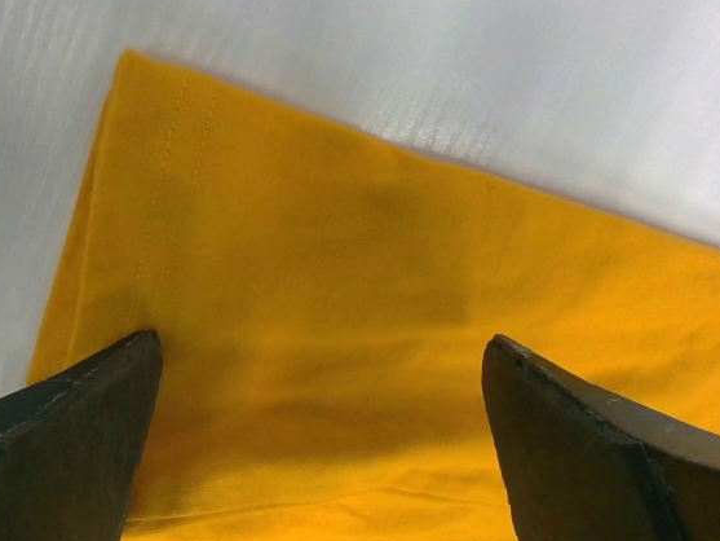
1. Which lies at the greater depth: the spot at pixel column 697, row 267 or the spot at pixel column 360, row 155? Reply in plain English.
I'd go with the spot at pixel column 697, row 267.
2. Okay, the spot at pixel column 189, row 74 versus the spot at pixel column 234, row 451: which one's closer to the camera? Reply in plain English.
The spot at pixel column 189, row 74, by the look of it.
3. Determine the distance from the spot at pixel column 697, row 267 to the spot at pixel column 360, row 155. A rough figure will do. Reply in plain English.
5 inches
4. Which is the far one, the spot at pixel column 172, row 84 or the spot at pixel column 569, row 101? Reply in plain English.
The spot at pixel column 569, row 101 is further away.
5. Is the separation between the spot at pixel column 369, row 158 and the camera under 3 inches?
Nope
